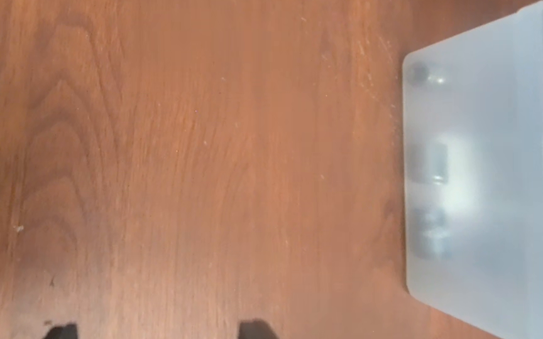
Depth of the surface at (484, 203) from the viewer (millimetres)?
234 millimetres
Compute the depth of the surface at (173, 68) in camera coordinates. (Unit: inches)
7.1 inches
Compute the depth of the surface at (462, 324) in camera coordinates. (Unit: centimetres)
30.4 centimetres
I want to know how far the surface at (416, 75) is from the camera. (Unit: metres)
0.266 metres
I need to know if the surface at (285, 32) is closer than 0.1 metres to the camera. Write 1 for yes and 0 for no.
0
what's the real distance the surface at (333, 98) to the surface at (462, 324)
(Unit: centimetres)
15.4 centimetres
